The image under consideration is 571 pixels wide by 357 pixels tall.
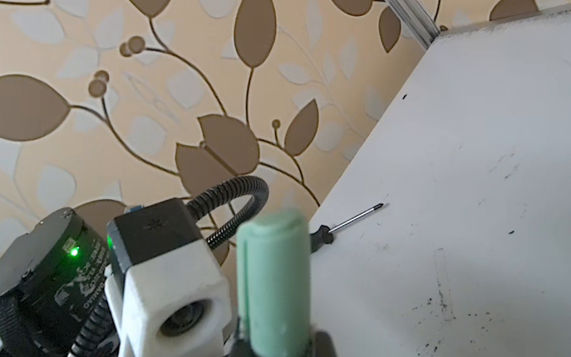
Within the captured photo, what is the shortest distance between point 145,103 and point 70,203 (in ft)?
0.624

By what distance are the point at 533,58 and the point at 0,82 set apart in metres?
0.776

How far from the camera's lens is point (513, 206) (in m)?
0.471

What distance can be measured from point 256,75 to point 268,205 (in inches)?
9.13

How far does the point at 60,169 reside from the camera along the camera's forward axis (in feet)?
2.191

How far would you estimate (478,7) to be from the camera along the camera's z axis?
0.745 meters

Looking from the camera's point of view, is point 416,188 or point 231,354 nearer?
point 231,354

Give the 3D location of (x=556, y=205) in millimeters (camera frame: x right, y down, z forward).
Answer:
(271, 22, 436)

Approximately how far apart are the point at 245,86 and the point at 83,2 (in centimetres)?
29.6

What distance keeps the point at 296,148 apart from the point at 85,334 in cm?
64.9

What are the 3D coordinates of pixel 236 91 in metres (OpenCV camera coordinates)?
(-0.088, -0.152, 0.759)

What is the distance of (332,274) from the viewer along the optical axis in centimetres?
63.1

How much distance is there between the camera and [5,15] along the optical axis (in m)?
0.603

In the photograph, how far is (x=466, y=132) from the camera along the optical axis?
23.58 inches

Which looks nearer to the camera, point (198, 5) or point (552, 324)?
point (552, 324)

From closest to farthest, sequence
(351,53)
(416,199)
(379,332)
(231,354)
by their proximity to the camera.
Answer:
1. (231,354)
2. (379,332)
3. (416,199)
4. (351,53)

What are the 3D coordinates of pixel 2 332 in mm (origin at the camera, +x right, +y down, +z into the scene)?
(-147, 73, 229)

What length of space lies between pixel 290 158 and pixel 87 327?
640mm

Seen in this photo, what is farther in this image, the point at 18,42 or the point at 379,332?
the point at 18,42

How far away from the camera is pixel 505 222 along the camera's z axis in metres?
0.469

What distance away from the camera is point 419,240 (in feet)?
1.788

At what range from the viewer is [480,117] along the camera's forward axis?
596mm

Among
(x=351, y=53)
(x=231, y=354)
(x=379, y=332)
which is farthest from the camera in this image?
(x=351, y=53)
